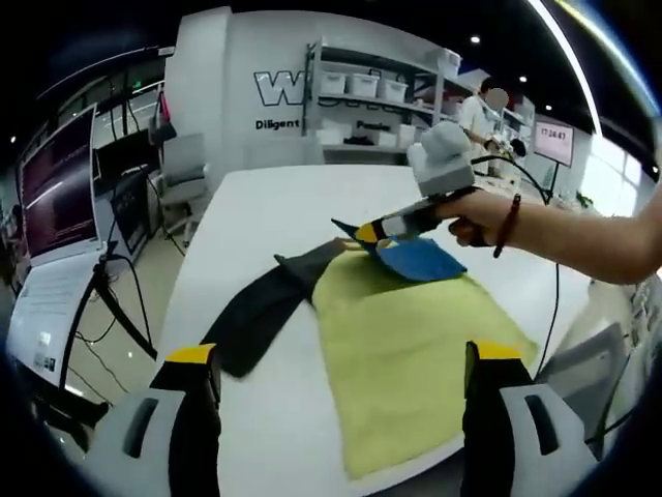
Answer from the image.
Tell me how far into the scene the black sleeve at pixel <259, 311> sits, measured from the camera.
12.3 in
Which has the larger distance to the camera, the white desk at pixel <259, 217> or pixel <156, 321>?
pixel <156, 321>
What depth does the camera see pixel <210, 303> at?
12.5 in
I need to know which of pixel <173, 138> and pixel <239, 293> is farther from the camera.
pixel <173, 138>
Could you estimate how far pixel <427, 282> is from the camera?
15.3 in
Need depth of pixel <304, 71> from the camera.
78.3 in
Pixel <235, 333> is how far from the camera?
10.7 in
